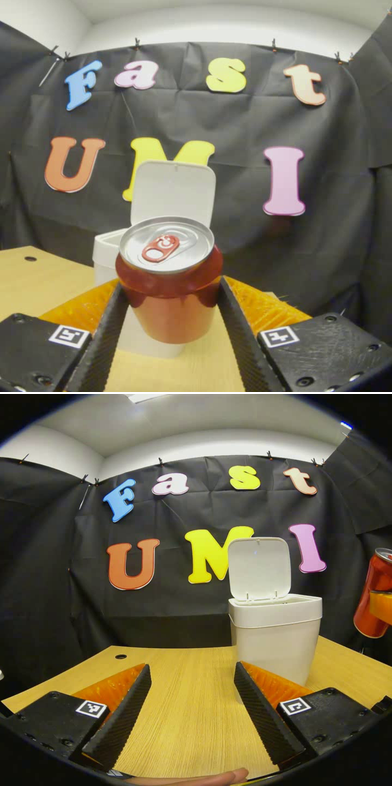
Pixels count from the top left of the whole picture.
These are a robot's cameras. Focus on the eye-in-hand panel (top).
**Question:** Depth reading at the red pop can at 167,279? (in centimeters) Number only.
**Answer:** 10.4

**Question:** Taking depth into account, what's the distance between the red pop can at 167,279 and the bin at 110,253? (in centimeters) Number only.
**Answer:** 25.4

**Question:** How far back from the lens is the surface at 303,180? (in centimeters) Number only.
**Answer:** 77.5

**Question:** Out of the surface at 172,117 and the bin at 110,253, which one is the farther away?
**Answer:** surface at 172,117

